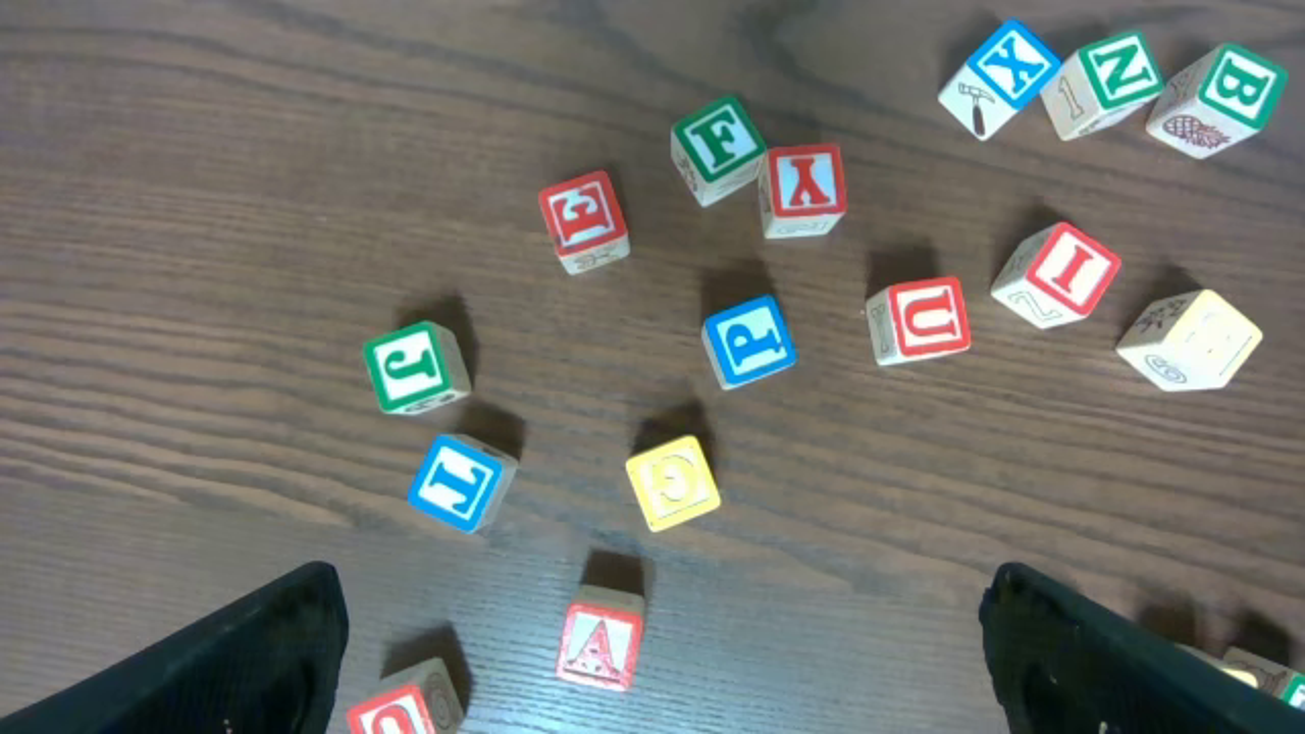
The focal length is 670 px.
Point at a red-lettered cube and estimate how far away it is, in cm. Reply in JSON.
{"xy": [578, 202], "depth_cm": 27.2}
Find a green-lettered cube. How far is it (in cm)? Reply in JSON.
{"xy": [414, 355], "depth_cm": 26.6}
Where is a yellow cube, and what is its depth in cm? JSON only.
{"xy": [667, 469], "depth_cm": 26.2}
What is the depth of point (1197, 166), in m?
0.302
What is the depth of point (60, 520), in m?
0.291
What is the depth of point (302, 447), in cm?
29.3
